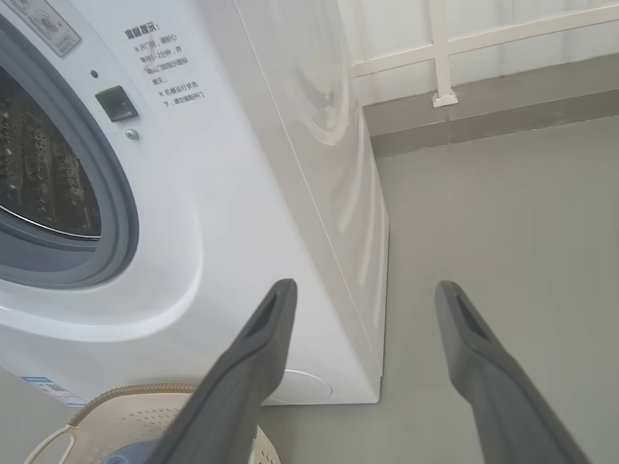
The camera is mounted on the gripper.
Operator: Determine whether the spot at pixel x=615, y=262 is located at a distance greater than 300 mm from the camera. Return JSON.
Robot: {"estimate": true}
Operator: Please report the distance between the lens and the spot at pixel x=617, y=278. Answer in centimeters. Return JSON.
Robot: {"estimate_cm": 52.1}
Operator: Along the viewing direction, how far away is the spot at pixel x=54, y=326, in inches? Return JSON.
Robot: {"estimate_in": 19.8}
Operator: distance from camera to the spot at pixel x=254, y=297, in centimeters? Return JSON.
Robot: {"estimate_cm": 36.8}
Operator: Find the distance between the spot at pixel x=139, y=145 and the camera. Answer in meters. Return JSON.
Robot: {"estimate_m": 0.301}
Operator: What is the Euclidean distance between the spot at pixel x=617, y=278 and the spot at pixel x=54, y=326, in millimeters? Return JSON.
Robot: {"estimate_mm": 855}
